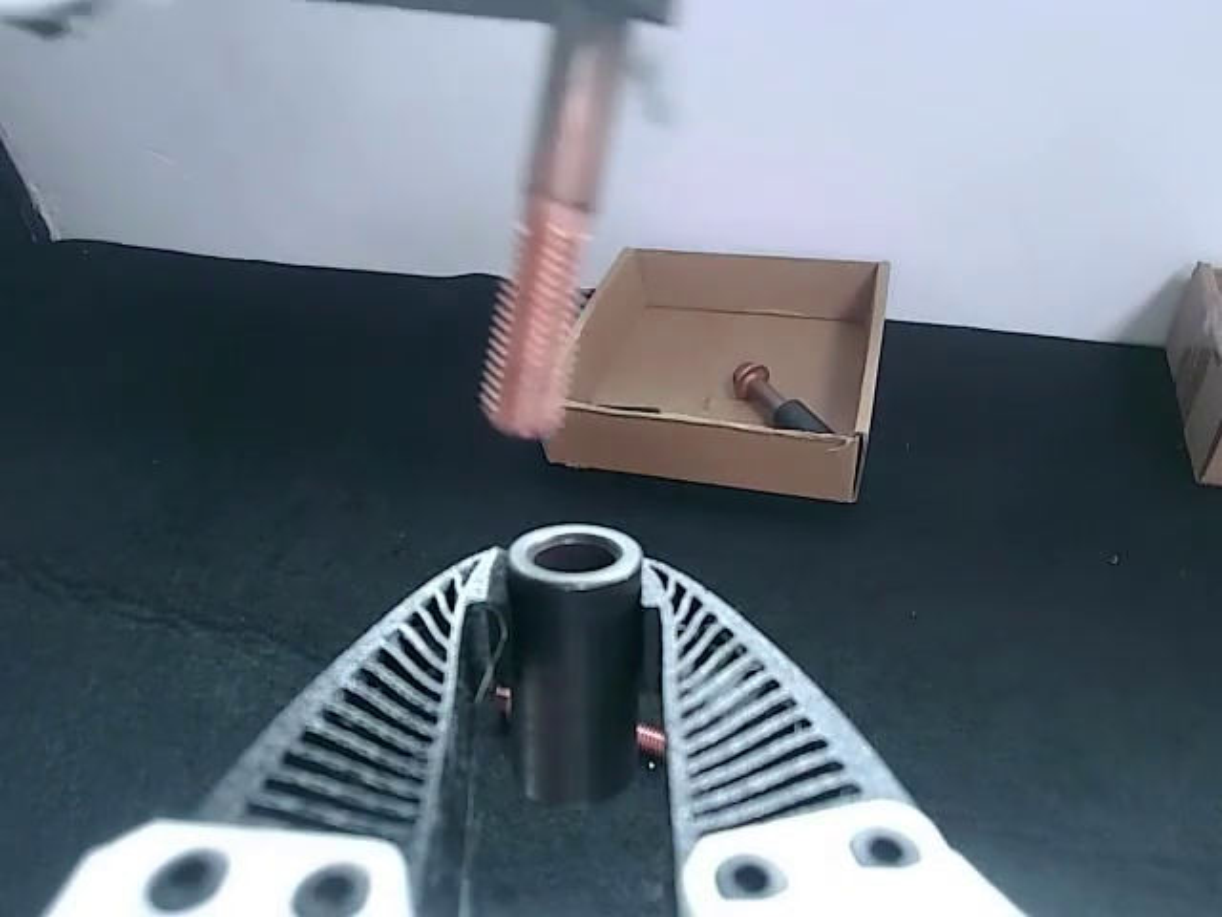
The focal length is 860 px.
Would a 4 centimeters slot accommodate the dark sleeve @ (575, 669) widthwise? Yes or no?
yes
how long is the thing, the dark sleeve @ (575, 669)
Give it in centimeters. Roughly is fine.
4 centimeters
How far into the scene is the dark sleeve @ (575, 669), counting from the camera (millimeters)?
123 millimeters
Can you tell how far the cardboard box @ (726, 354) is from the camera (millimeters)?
504 millimeters
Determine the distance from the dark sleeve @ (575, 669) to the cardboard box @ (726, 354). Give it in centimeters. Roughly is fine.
40 centimeters
